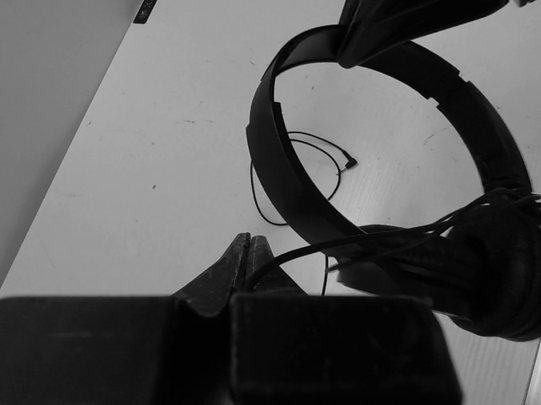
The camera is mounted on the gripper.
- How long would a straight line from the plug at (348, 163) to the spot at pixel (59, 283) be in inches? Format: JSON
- {"value_in": 18.3}
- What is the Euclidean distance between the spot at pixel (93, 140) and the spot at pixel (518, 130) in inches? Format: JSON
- {"value_in": 23.8}
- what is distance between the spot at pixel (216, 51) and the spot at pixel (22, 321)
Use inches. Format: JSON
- {"value_in": 21.8}
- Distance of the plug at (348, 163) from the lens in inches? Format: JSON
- {"value_in": 15.5}
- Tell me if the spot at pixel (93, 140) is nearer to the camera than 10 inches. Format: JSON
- {"value": false}
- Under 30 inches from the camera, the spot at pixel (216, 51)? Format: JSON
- {"value": true}
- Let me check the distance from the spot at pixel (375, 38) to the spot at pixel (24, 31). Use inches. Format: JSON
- {"value_in": 21.4}
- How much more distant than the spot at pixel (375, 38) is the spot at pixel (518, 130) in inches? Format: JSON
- {"value_in": 6.6}
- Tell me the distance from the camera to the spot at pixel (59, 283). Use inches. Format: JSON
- {"value_in": 20.1}
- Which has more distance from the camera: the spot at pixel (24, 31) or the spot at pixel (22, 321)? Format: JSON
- {"value": "spot at pixel (24, 31)"}
